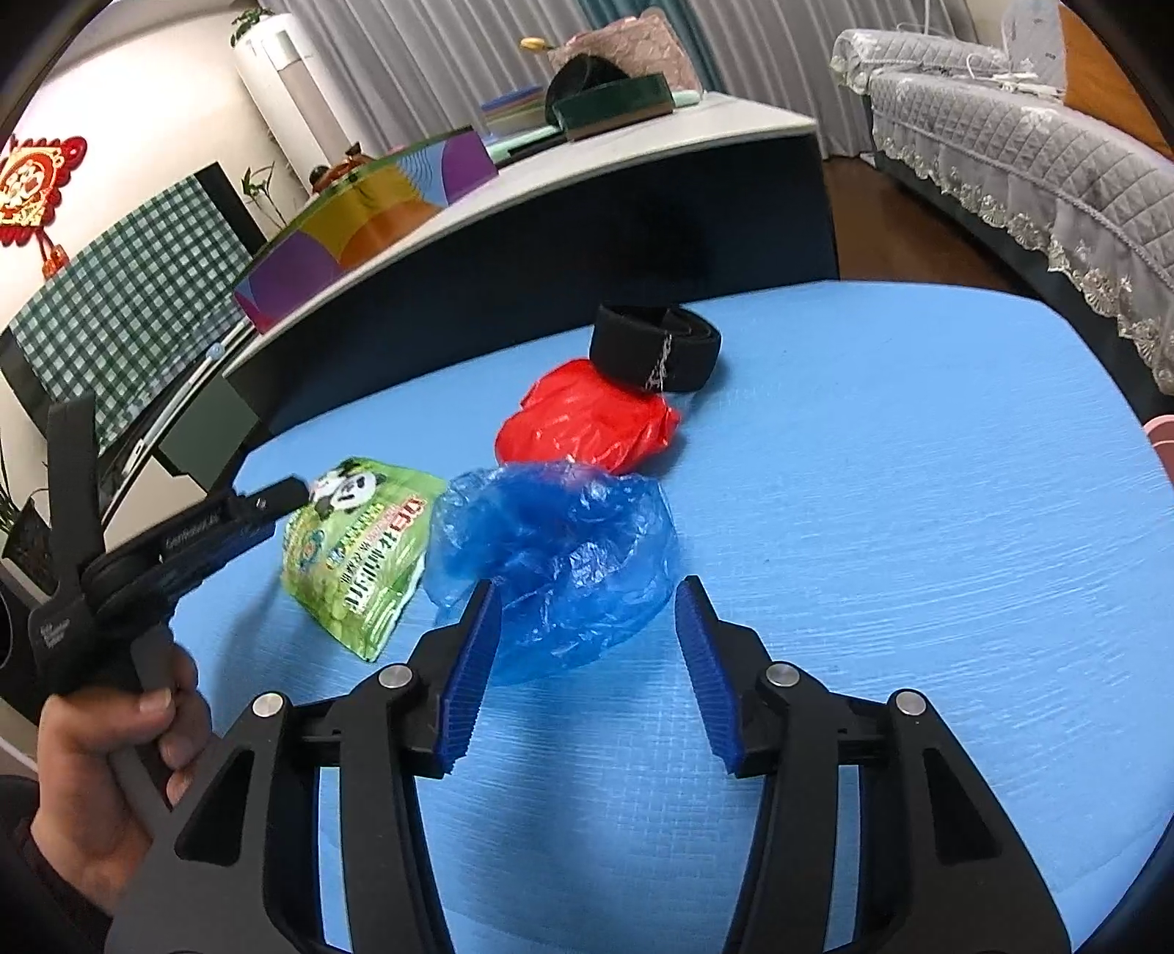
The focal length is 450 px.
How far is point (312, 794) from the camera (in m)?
0.06
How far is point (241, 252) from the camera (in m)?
1.09
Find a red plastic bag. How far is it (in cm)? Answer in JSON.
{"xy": [577, 415], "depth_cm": 17.4}
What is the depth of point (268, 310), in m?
0.34
